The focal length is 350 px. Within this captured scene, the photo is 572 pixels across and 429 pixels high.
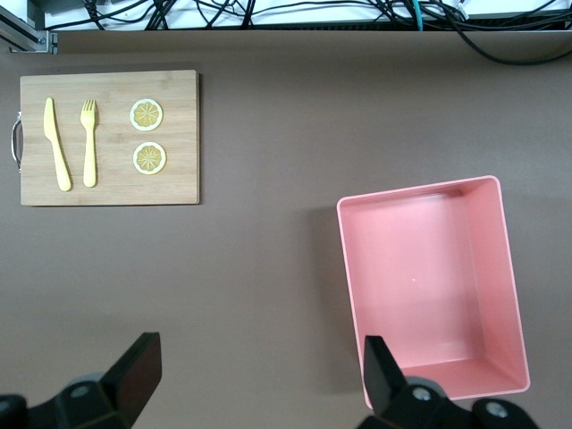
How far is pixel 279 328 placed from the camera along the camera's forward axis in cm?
61.4

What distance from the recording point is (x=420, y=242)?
1.972 feet

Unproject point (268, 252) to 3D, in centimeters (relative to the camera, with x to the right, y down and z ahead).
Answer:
(-3.5, 6.5, 61.7)

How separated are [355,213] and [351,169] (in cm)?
7.8

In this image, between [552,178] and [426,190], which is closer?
[426,190]

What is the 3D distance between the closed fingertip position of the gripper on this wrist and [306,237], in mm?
453

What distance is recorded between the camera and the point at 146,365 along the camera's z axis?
0.441 feet

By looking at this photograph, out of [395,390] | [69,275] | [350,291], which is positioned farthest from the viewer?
[69,275]

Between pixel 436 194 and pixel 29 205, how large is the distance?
0.74 metres

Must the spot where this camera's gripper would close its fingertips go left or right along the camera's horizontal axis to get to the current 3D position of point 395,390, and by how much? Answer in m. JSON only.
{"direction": "right", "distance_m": 0.045}

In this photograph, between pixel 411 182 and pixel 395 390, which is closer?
pixel 395 390

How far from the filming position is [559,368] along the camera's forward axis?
0.59 metres

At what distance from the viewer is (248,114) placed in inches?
24.53

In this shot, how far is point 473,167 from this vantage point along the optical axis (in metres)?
0.60

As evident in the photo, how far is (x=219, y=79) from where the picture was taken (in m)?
0.63

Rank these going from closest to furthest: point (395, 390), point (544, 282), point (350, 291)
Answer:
point (395, 390) < point (350, 291) < point (544, 282)

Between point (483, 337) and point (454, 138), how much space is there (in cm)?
34.9

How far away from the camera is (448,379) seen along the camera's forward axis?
544mm

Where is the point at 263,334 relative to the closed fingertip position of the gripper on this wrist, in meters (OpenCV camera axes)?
(-0.034, 0.152, 0.452)

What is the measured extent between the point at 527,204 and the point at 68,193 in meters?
0.82

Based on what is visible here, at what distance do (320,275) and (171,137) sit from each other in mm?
364

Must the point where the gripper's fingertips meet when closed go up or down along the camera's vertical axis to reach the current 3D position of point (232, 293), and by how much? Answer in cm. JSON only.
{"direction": "down", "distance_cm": 7.9}

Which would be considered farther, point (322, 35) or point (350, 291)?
point (322, 35)

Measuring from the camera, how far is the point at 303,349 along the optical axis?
2.006ft

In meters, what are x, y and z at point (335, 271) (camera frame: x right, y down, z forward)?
(0.083, 0.097, 0.611)

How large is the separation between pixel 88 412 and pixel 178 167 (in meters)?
0.56

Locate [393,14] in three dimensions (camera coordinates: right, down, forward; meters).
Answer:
(0.188, -0.360, 0.612)
